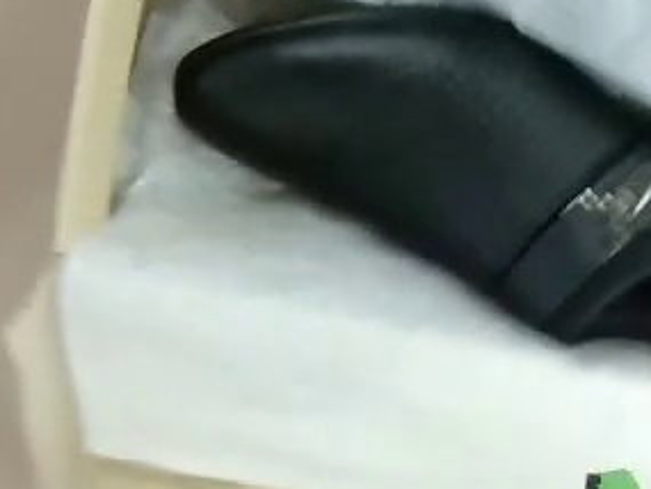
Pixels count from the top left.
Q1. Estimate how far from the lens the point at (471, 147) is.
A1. It's roughly 29.1 cm from the lens.

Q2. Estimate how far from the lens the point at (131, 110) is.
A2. It's roughly 31.2 cm from the lens.

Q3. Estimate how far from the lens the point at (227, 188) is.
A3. It's roughly 31.5 cm from the lens.

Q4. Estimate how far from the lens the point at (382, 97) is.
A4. It's roughly 28.9 cm from the lens.

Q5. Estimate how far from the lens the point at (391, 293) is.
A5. It's roughly 29.3 cm from the lens.

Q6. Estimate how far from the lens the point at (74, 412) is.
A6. It's roughly 35.0 cm from the lens.

